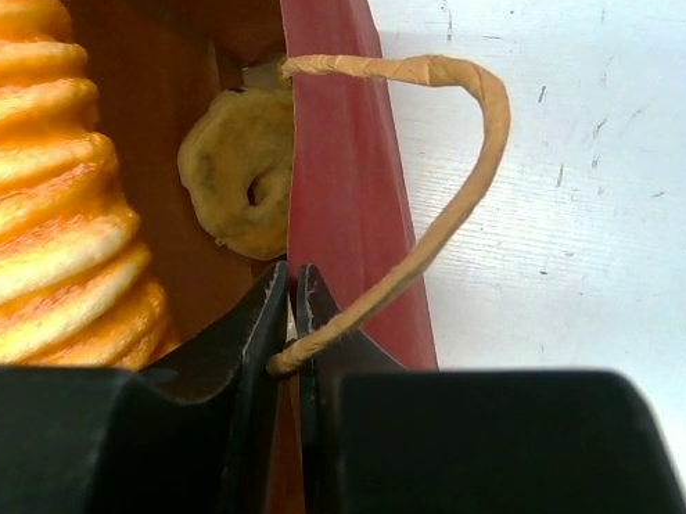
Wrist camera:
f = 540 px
forward distance from the fingertips along the approach axis to the round bun (inches) = 5.6
